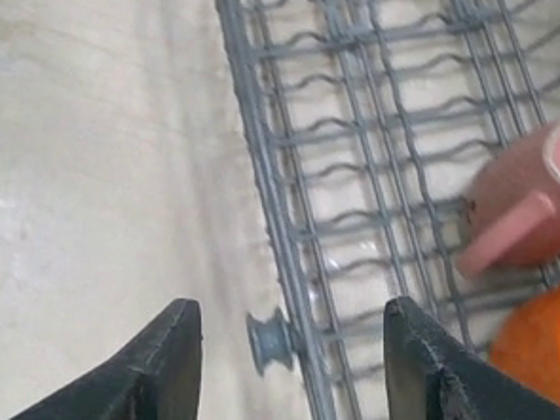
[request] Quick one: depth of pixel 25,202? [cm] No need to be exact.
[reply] Around 43 cm.
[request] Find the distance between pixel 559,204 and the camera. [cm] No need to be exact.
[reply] Around 35 cm.
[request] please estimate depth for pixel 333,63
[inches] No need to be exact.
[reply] Around 18 in.
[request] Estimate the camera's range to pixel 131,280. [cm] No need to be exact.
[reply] Around 42 cm.
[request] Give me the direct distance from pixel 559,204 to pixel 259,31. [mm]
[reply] Around 219 mm.
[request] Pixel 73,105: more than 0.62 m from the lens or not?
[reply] No.
